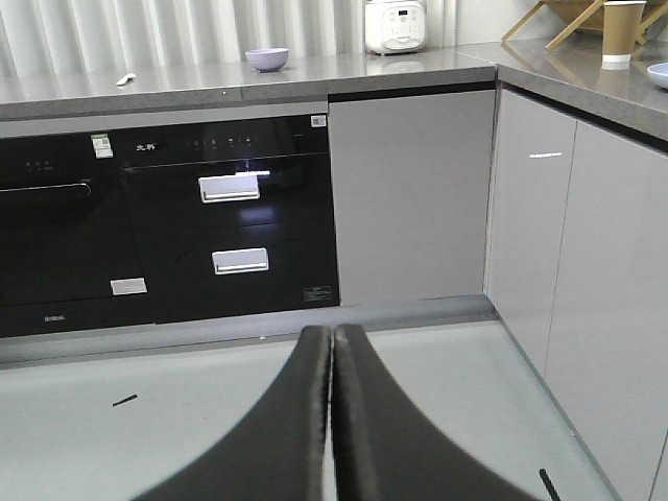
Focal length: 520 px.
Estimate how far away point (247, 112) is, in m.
1.39
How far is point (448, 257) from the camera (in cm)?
162.1
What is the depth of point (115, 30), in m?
1.89
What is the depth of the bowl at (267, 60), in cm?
152.1
